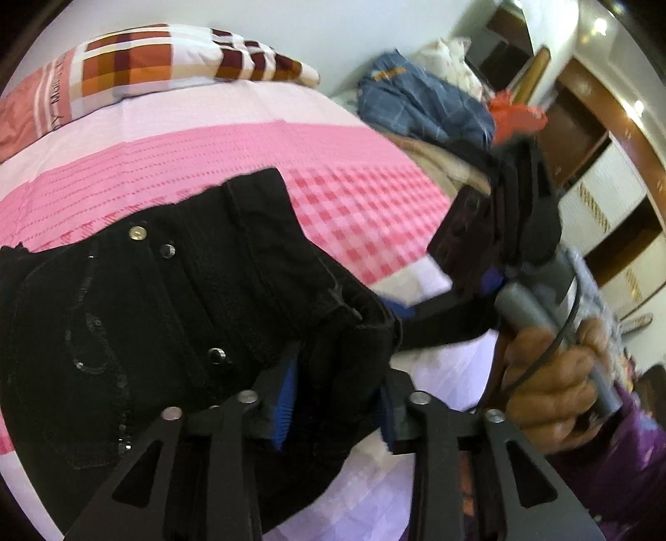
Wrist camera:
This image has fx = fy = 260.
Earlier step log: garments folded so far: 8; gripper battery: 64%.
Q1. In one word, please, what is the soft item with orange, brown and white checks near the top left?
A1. Pillow

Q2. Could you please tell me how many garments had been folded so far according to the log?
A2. 8 garments

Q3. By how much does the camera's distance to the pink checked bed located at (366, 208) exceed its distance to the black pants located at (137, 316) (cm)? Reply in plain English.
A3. The front-to-back separation from the black pants located at (137, 316) back to the pink checked bed located at (366, 208) is 18.7 cm.

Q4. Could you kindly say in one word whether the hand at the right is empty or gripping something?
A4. Gripping

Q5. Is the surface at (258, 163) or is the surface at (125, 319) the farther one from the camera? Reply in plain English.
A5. In this photo, of the surface at (258, 163) and the surface at (125, 319), the more distant one is the surface at (258, 163).

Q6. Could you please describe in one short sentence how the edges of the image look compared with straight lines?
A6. The view has a wide-angle look, with lines curving and tilting toward the edges.

